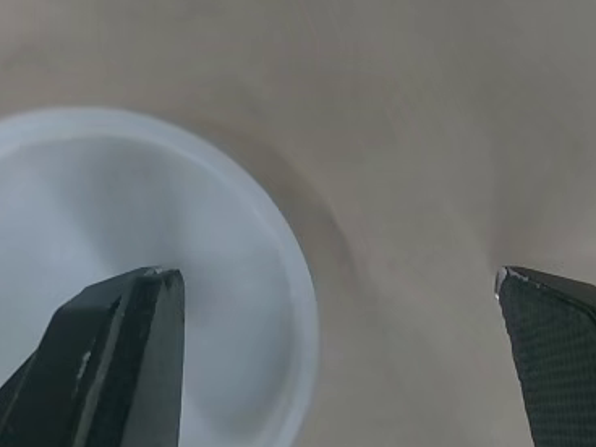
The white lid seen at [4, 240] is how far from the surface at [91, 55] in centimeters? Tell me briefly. Straight line: 3 cm.
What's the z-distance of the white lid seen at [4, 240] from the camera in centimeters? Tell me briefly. Around 10 cm.
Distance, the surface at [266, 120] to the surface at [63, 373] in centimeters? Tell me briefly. Roughly 6 cm.
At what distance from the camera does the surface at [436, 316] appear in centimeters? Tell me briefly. Roughly 11 cm.
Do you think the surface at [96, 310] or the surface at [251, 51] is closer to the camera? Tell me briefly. The surface at [96, 310].
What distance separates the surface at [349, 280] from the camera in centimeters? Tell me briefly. 11 cm, roughly.
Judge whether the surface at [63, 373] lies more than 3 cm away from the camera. yes
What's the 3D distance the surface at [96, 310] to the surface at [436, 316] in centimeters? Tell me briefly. They're about 6 cm apart.
